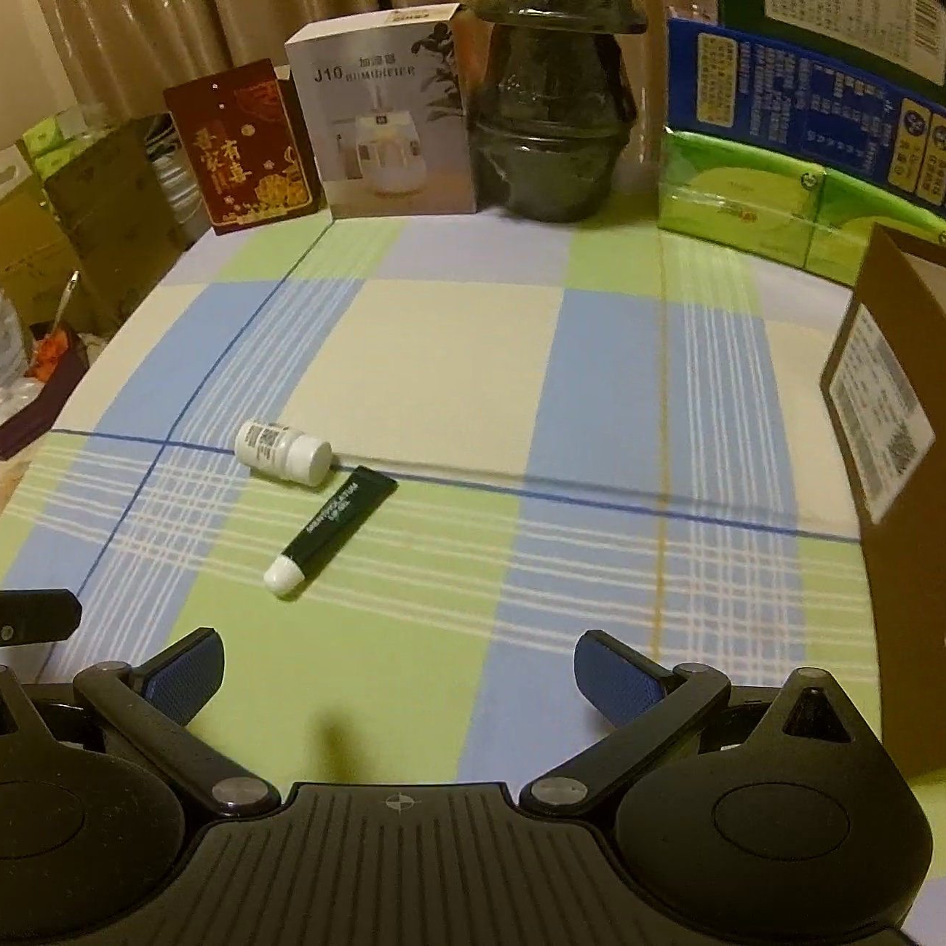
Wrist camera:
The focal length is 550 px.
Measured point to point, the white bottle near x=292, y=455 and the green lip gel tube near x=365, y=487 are 4 cm apart.
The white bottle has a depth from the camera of 27 cm.
